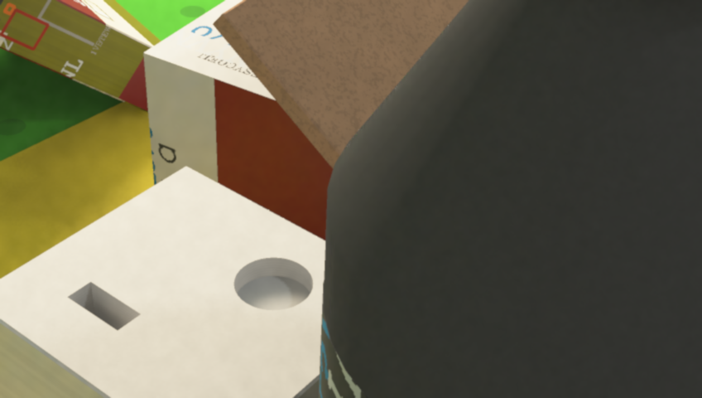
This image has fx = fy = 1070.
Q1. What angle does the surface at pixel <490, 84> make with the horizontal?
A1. roughly 60°

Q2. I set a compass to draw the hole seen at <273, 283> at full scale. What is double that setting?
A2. roughly 15 millimeters

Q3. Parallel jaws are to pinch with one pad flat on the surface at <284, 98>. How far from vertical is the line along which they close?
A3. roughly 90°

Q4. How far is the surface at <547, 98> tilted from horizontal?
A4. roughly 60°

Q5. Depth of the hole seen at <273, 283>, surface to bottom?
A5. roughly 5 millimeters

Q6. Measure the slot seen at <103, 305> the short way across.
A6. roughly 6 millimeters

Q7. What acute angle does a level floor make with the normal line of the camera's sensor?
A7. roughly 37°

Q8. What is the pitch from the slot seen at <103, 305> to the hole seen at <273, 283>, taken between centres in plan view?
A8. roughly 32 millimeters

